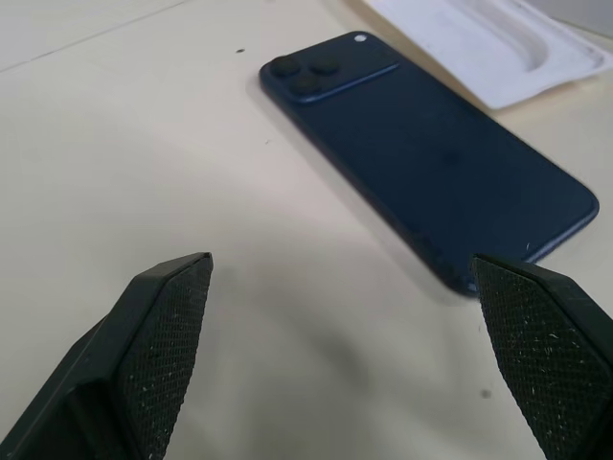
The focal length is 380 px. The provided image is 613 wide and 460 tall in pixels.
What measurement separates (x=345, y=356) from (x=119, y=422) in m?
0.078

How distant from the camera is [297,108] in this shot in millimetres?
181

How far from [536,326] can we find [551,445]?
21 millimetres

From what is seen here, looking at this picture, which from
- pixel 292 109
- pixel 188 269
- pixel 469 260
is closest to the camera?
pixel 188 269

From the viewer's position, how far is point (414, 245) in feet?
0.447

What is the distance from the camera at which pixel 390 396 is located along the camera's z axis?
0.374 feet

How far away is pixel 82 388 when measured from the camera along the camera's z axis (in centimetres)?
5.4

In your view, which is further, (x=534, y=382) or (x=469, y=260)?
(x=469, y=260)

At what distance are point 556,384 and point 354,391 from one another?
0.198 ft

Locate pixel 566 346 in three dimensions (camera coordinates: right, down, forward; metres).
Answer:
(0.045, 0.020, 0.065)

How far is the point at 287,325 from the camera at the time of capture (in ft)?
0.415

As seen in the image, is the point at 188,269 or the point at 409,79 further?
the point at 409,79

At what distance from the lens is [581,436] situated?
6.1 cm

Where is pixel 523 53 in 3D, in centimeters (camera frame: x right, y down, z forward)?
(12.9, -10.7, 22.4)

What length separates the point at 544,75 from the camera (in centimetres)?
20.1

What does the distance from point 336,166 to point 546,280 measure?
10.0 cm

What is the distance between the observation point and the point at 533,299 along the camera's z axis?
0.075 meters

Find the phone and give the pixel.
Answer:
[431,162]
